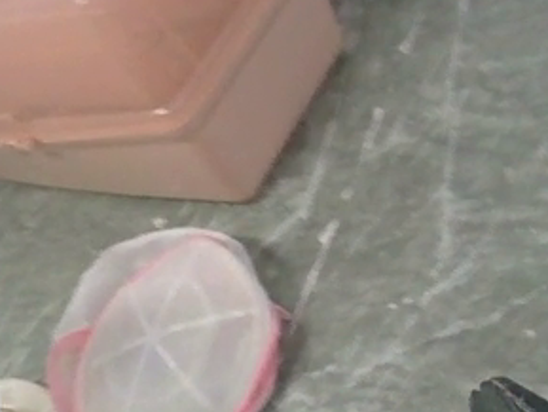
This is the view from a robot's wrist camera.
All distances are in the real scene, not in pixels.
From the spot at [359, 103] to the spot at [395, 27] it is 8.9 cm.
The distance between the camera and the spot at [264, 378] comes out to 51.3 cm.
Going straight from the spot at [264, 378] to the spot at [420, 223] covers 14.9 cm.
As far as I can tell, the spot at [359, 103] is 67.7 cm from the camera.
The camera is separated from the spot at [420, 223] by 55.8 cm.
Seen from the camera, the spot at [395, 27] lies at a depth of 72.1 cm.
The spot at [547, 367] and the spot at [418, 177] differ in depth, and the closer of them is the spot at [547, 367].
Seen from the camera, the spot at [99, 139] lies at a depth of 63.2 cm.
